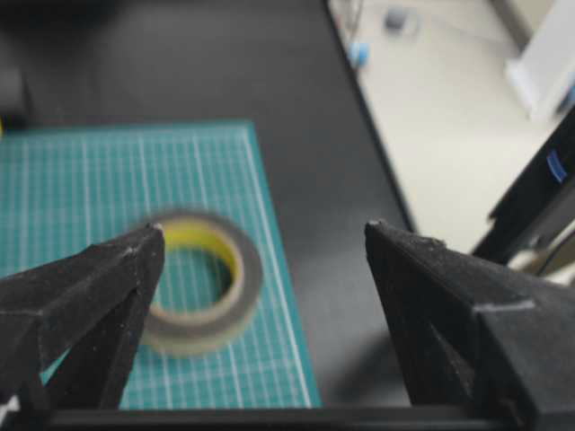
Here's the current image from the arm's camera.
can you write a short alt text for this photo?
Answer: a gripper's view of a tape roll on a green grid mat.
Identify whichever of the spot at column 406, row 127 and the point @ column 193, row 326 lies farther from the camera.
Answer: spot at column 406, row 127
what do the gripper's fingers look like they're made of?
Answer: they look like black plastic or rubber.
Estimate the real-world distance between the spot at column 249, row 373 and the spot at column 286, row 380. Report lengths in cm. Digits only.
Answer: 2.8
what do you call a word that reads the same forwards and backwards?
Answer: it's called a palindrome.
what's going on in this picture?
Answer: two black gripper fingers are held above a dark table, with a roll of tape lying on a green gridded mat between them.
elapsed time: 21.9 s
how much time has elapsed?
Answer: 21.9 seconds
